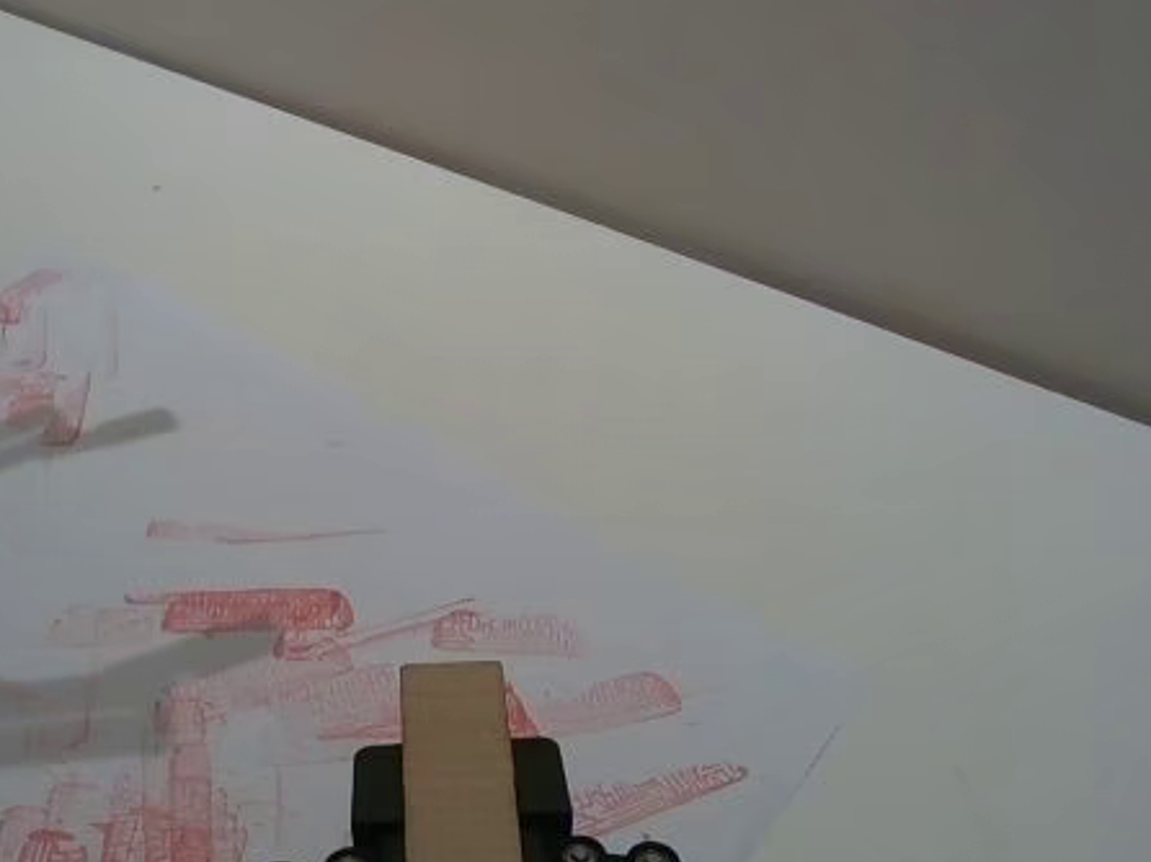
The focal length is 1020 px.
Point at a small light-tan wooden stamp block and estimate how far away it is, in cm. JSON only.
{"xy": [458, 772], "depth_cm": 15.4}
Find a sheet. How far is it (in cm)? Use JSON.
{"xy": [125, 672], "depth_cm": 21.8}
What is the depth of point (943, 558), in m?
0.252
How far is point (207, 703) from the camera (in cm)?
21.3
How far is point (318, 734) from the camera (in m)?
0.209
